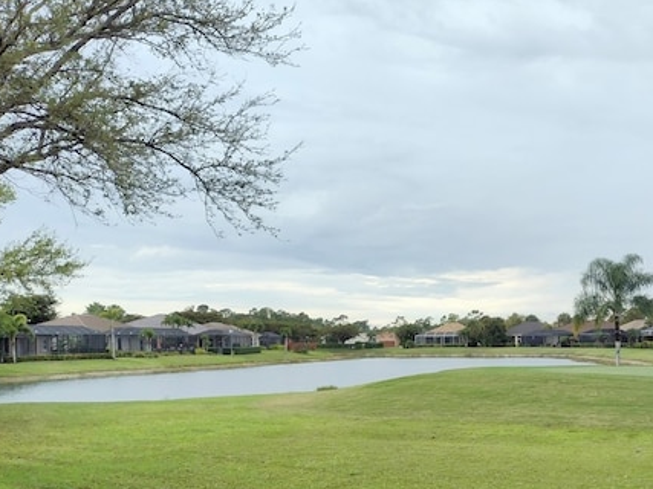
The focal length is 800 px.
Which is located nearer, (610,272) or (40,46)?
(40,46)

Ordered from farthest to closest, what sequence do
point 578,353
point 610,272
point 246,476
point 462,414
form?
point 578,353 > point 610,272 > point 462,414 > point 246,476

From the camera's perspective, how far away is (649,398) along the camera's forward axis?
19.7 meters

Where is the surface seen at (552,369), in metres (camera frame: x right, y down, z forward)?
(8.33, 4.59, 29.27)

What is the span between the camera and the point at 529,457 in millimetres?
12419

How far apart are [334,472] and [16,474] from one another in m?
4.45

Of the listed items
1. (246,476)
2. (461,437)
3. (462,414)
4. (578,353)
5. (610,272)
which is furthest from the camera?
(578,353)

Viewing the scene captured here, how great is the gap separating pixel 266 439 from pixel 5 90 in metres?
8.81

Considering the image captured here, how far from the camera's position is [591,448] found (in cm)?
1397

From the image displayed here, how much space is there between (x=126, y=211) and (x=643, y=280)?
42080mm

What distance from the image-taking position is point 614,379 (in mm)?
23210

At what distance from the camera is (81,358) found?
6793 centimetres

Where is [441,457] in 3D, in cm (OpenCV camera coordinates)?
(180, 334, 1254)

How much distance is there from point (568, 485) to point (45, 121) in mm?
7464

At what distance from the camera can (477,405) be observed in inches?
805

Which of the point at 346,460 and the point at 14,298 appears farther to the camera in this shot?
the point at 14,298

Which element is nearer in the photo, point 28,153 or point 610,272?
point 28,153

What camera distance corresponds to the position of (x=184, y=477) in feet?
36.2

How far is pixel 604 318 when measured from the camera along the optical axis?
50.4 meters

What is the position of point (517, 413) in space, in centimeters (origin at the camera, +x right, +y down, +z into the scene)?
(454, 402, 1893)

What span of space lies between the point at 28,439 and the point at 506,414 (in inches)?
412

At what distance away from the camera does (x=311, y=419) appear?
19.1 m

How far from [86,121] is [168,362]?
63727 mm
